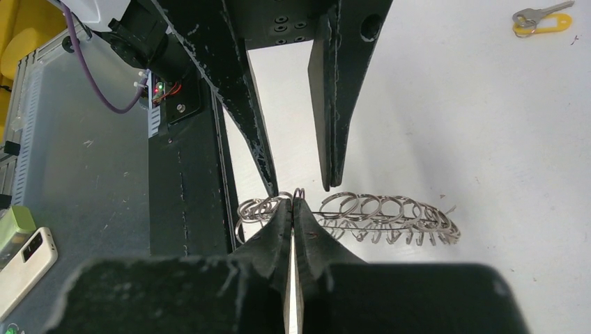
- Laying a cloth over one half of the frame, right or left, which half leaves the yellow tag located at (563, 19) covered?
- Right.
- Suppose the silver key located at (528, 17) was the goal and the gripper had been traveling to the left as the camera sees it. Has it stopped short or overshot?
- Overshot.
